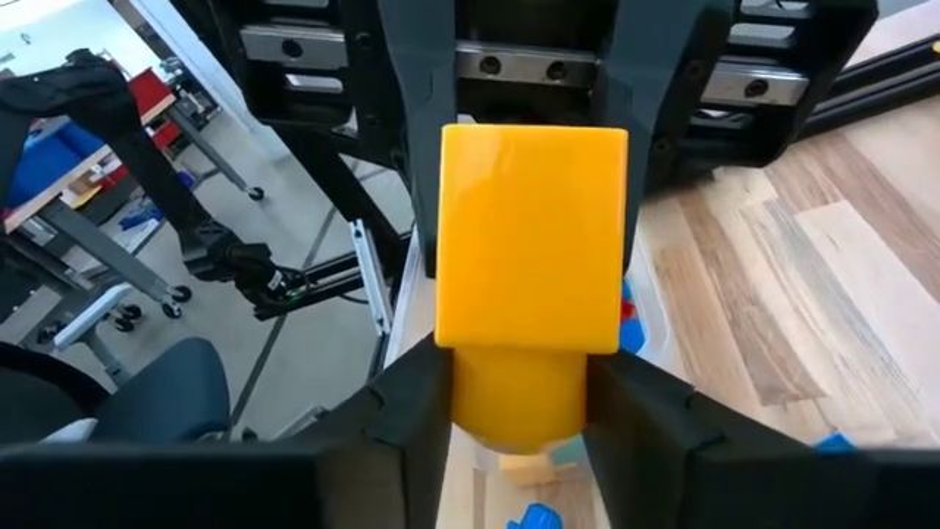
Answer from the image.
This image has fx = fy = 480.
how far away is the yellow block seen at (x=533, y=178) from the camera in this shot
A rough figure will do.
8 cm.
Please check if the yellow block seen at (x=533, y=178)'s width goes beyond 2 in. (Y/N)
N.
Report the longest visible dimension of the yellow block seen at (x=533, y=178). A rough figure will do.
6 cm.
